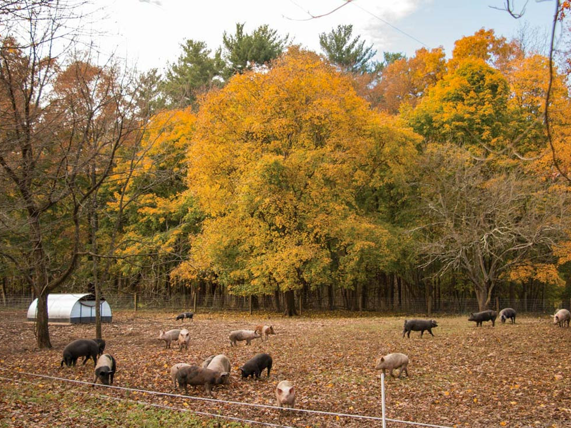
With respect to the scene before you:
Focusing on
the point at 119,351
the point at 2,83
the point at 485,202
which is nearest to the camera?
the point at 2,83

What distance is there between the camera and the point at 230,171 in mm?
29667

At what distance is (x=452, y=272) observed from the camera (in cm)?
3452

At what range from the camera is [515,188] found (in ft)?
89.7

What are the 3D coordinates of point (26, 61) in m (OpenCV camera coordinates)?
(-4.91, -2.91, 10.43)

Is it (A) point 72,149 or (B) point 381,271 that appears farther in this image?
(B) point 381,271

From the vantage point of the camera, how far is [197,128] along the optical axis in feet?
96.7

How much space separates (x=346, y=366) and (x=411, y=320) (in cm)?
498

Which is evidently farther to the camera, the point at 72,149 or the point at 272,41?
the point at 272,41

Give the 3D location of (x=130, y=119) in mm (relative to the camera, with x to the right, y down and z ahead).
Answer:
(-3586, -2172, 12629)

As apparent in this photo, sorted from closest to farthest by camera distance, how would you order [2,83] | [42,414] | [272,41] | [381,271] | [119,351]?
[42,414] < [2,83] < [119,351] < [381,271] < [272,41]

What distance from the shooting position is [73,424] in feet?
26.2

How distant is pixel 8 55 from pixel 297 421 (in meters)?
7.37

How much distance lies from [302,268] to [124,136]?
17.3 metres

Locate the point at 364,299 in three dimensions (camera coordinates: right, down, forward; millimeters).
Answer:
(5377, 5811, 36921)

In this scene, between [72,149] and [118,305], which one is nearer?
[72,149]

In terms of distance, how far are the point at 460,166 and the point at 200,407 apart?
72.5 feet

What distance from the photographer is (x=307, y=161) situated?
27.3 meters

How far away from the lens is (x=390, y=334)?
1741cm

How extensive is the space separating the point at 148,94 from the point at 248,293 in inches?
700

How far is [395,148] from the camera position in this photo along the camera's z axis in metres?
30.6

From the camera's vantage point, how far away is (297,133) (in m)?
29.2

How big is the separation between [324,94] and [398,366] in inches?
786
